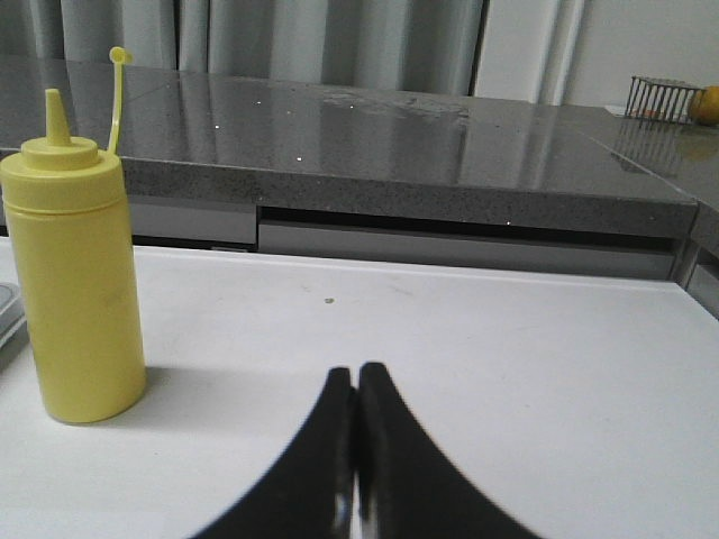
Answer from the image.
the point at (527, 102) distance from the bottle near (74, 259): 99.0 cm
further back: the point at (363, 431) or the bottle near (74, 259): The bottle near (74, 259)
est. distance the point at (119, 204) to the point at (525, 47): 97.5 cm
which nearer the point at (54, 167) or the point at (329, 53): The point at (54, 167)
